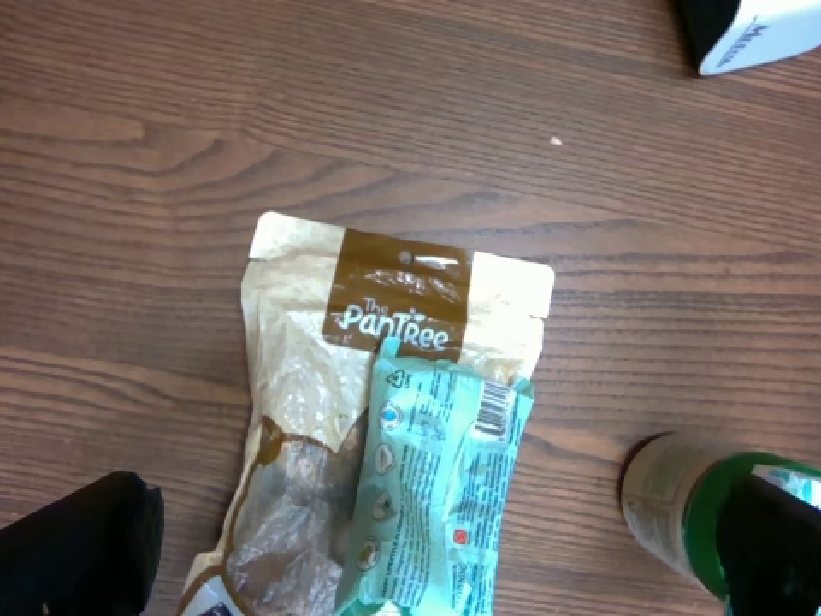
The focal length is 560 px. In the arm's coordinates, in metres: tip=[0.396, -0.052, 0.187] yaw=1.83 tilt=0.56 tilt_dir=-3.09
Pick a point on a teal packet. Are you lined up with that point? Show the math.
Teal packet: at (447, 416)
Spot straight below the gripper: (374, 417)
Error right in the picture: about 0.032 m
Error up in the picture: about 0.001 m
Picture right, in the arm's axes = (cos(yaw), sin(yaw)) = (cos(1.83), sin(1.83)) = (-0.256, 0.967)
Picture up, in the arm's axes = (-sin(yaw), cos(yaw)) = (-0.967, -0.256)
Move = error right * picture right + error up * picture up = 0.032 * (-0.256, 0.967) + 0.001 * (-0.967, -0.256) = (-0.009, 0.031) m
Target = tip + move = (0.396, -0.052) + (-0.009, 0.031) = (0.387, -0.021) m
Length of the move = sqrt((-0.009)^2 + 0.031^2) = 0.032 m
Lined up (within 0.02 m)? 0.032 >= 0.02, so no
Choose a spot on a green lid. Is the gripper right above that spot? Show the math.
Green lid: at (705, 493)
Spot straight below the gripper: (374, 417)
Error right in the picture: about 0.132 m
Error up in the picture: about -0.028 m
Picture right, in the arm's axes = (cos(yaw), sin(yaw)) = (cos(1.83), sin(1.83)) = (-0.256, 0.967)
Picture up, in the arm's axes = (-sin(yaw), cos(yaw)) = (-0.967, -0.256)
Move = error right * picture right + error up * picture up = 0.132 * (-0.256, 0.967) + (-0.028) * (-0.967, -0.256) = (-0.007, 0.135) m
Target = tip + move = (0.396, -0.052) + (-0.007, 0.135) = (0.389, 0.083) m
Length of the move = sqrt((-0.007)^2 + 0.135^2) = 0.135 m
Lined up (within 0.02 m)? 0.135 >= 0.02, so no
